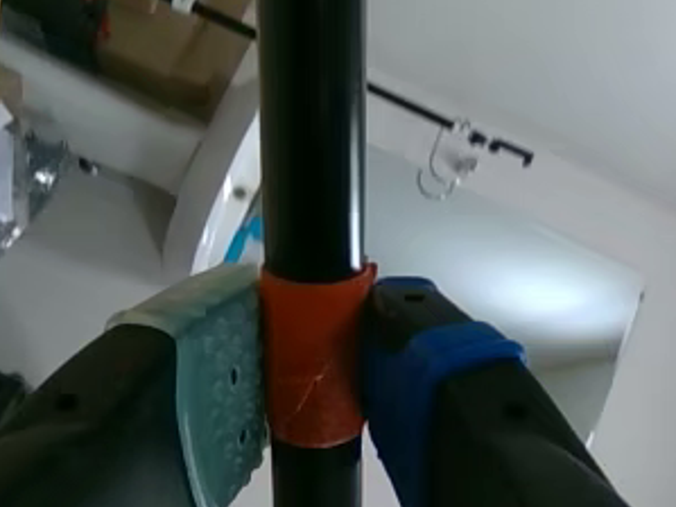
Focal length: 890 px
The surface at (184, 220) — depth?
roughly 214.2 cm
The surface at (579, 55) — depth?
roughly 199.5 cm
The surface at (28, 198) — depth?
roughly 203.0 cm
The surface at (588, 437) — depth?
roughly 236.2 cm
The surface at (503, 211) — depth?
roughly 246.9 cm
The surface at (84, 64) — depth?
roughly 221.7 cm
